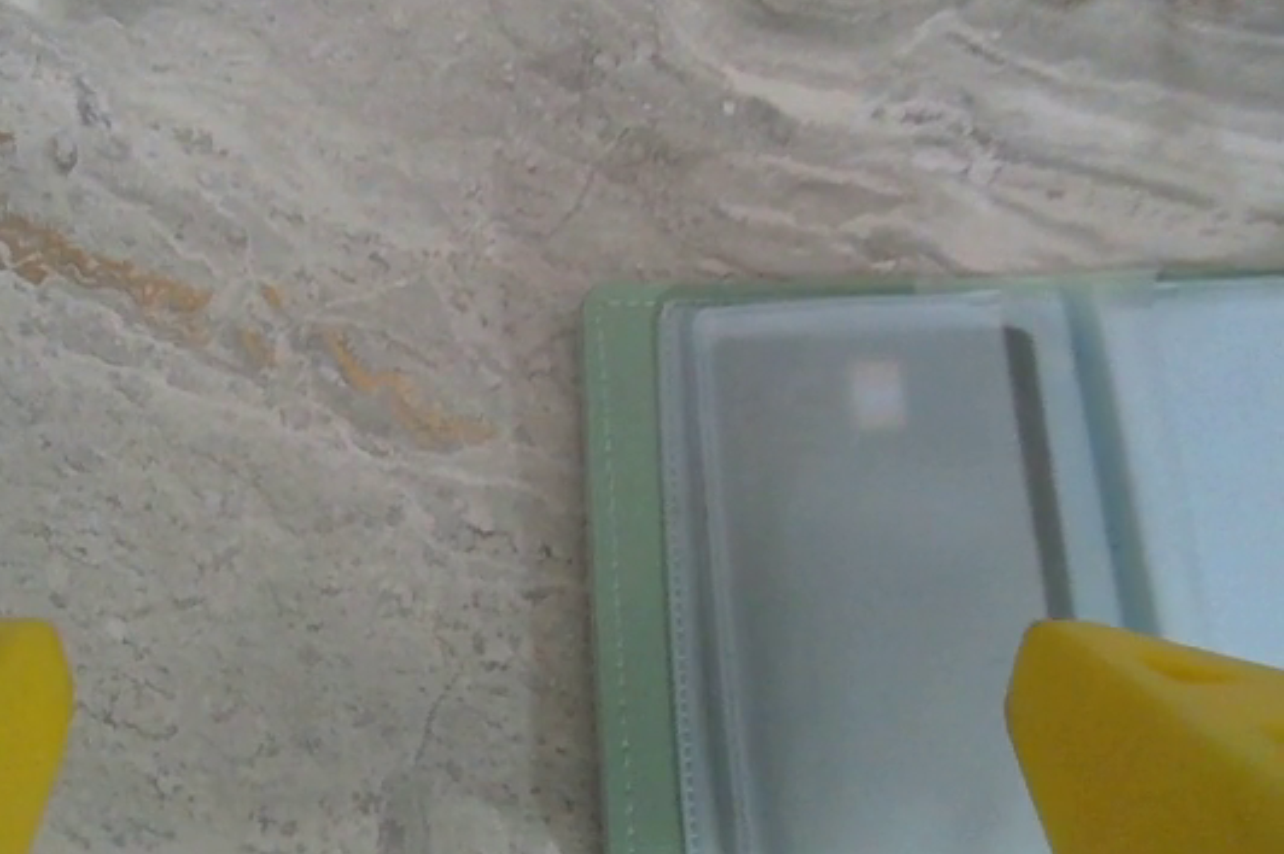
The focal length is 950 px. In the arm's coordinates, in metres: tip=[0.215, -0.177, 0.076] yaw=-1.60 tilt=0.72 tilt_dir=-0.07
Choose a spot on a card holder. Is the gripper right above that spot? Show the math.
Card holder: pixel (874, 560)
Going straight down, the gripper lands at: (523, 639)
Gap right in the image ≈ 0.058 m
Gap up in the image ≈ 0.013 m
Image right, in the arm's axes = (cos(yaw), sin(yaw)) = (cos(-1.60), sin(-1.60)) = (-0.029, -1.000)
Image up, in the arm's axes = (-sin(yaw), cos(yaw)) = (1.000, -0.029)
Move = gap right * image right + gap up * image up = 0.058 * (-0.029, -1.000) + 0.013 * (1.000, -0.029) = (0.011, -0.058) m
Target = tip + move = (0.215, -0.177) + (0.011, -0.058) = (0.226, -0.235) m
Length of the move = sqrt(0.011^2 + (-0.058)^2) = 0.059 m
Lined up (within 0.02 m)? 0.059 >= 0.02, so no
